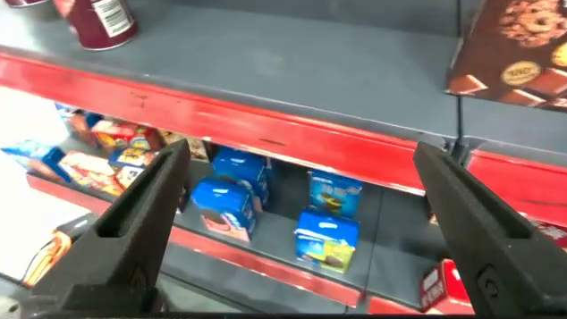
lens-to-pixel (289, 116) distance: 24.5 centimetres
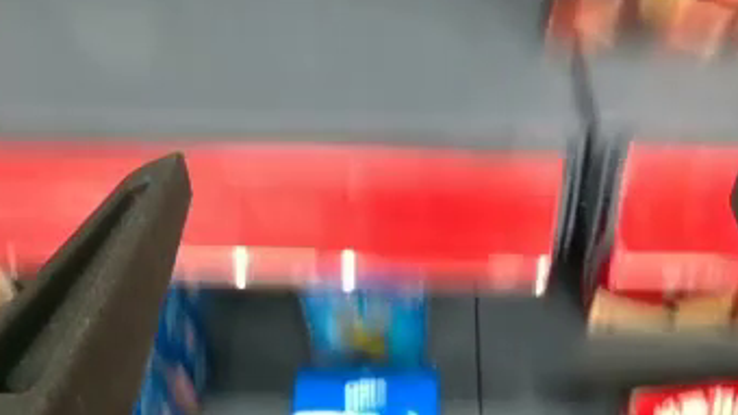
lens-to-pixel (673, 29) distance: 25.0 centimetres
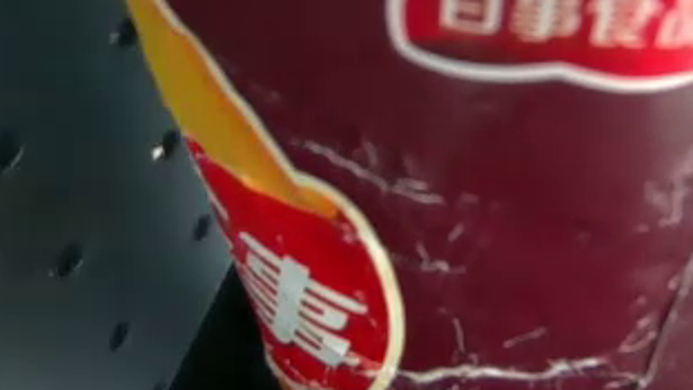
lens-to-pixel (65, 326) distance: 11.3 centimetres
